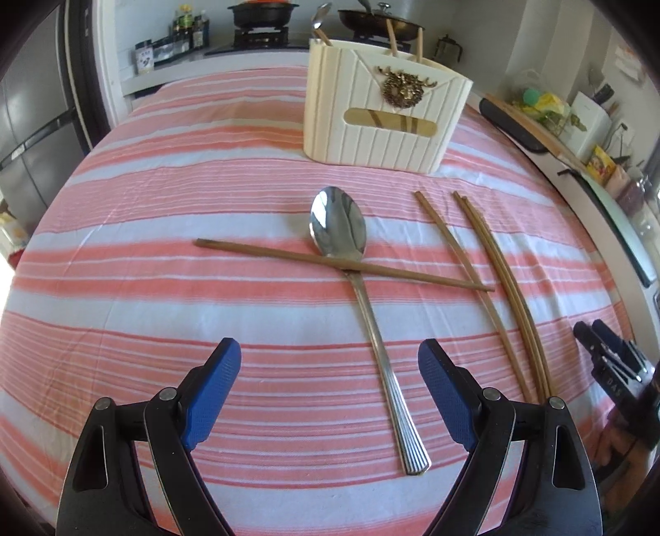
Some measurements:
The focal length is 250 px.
camera range to point (413, 323)	16 cm
Euclidean point (353, 219)–point (116, 294)	19 cm
point (503, 194) range from camera	27 cm
lens-to-point (453, 330) distance	16 cm
point (116, 294) camera distance	14 cm
distance between point (413, 323) and point (453, 330)	3 cm
